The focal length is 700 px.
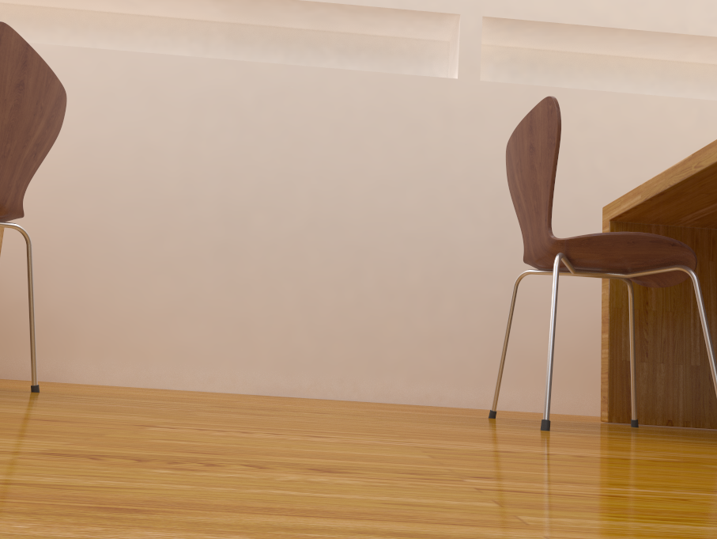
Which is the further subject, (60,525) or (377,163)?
(377,163)

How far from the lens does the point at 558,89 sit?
8.68 ft

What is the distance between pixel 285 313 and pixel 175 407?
45.3 inches

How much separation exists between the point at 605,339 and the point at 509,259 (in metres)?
0.66

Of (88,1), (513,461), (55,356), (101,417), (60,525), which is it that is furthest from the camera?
(88,1)

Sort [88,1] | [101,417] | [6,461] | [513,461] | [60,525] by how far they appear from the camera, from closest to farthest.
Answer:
[60,525]
[6,461]
[513,461]
[101,417]
[88,1]

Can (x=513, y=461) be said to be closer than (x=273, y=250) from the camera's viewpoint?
Yes

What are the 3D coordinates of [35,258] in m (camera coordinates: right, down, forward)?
(-1.12, -0.04, 2.44)

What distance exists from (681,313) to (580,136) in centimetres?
92

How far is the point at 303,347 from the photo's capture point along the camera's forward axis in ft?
8.01

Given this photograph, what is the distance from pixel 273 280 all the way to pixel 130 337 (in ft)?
1.73

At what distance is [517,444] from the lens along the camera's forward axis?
3.08ft

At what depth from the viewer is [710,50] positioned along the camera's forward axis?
9.26 ft

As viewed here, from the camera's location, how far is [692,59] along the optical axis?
2909 mm

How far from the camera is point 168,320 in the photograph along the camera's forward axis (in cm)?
243

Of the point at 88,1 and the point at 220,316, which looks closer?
the point at 220,316

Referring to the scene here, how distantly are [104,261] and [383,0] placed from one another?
141 centimetres

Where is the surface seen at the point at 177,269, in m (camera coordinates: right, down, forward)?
(-0.64, 0.00, 2.46)

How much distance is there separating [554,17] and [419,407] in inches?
62.1

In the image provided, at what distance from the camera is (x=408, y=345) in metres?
2.46

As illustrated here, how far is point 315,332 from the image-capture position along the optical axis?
2.45 metres

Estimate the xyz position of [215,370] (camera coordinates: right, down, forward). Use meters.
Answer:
(-0.49, 0.35, 2.41)

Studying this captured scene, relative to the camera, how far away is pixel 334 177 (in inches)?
100
